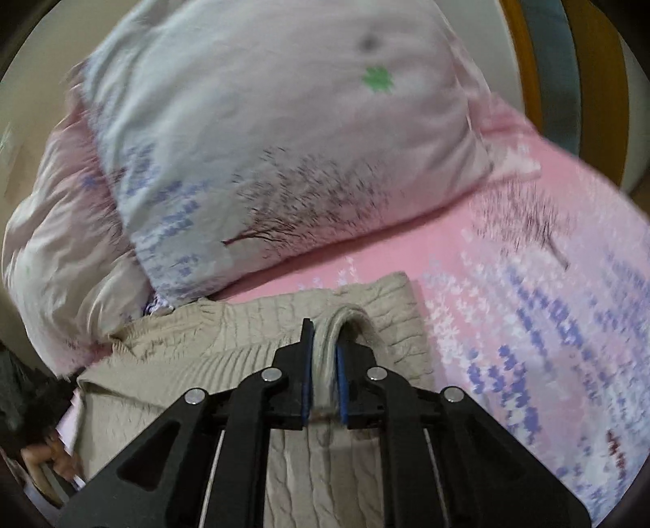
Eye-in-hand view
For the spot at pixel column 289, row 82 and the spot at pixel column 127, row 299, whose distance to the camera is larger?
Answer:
the spot at pixel column 127, row 299
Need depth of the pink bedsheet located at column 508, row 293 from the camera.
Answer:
about 5.3 in
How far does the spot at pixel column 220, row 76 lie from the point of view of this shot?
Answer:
about 5.1 in
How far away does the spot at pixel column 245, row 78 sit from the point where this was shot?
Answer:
about 5.2 in
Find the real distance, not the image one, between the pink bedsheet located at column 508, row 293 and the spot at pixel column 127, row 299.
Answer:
about 15.6 in
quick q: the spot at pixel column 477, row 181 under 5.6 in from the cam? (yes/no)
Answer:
no
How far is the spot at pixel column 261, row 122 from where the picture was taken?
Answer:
about 5.8 in
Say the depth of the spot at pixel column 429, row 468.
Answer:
about 1.5 in
